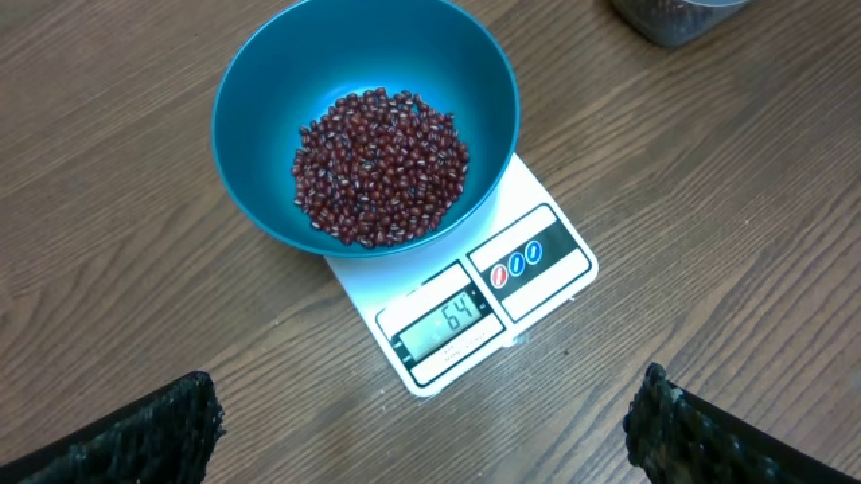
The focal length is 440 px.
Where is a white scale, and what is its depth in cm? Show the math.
Position in the image: (452, 295)
Edges: (372, 332), (559, 208)
Span in the image = sqrt((559 - 372)**2 + (332 - 208)**2) = 224 px
Physical span ~ 15.3 cm
Distance = focal length * physical span / span in the image = 440 * 15.3 / 224 = 30.1 cm
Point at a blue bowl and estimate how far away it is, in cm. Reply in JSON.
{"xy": [339, 47], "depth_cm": 28.7}
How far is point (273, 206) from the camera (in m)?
0.26
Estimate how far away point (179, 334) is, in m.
0.31
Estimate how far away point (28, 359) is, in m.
0.30
